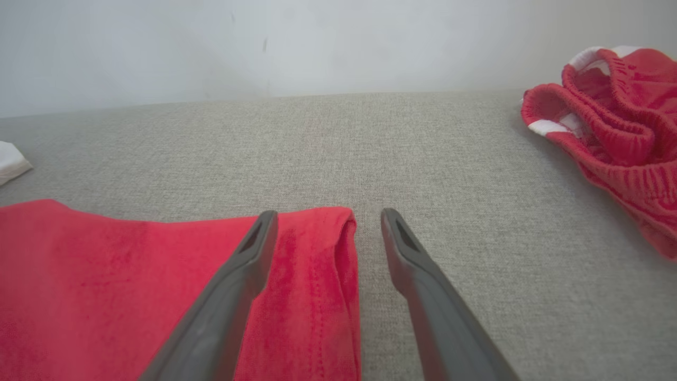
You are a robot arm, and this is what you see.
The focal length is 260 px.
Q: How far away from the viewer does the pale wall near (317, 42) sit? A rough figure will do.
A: Around 35 centimeters.
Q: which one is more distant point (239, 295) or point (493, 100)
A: Point (493, 100), by depth.
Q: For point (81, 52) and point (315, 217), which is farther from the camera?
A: That's point (81, 52).
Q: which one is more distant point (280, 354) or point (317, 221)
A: Farther: point (317, 221)
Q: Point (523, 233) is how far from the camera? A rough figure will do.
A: It's 13 centimeters away.
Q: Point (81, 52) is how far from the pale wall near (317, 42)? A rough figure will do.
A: roughly 36 centimeters
